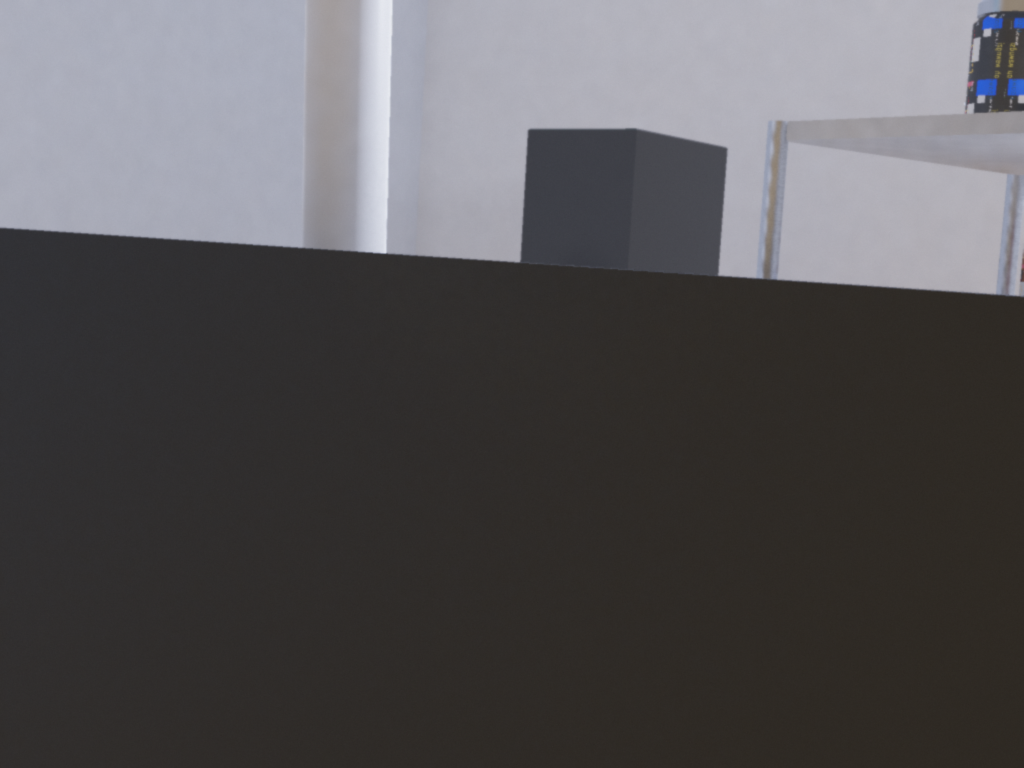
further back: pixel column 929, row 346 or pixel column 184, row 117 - Pixel column 184, row 117
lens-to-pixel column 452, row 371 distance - 0.783 meters
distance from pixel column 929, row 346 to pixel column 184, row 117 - 3.742 meters
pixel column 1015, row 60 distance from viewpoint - 1.170 meters
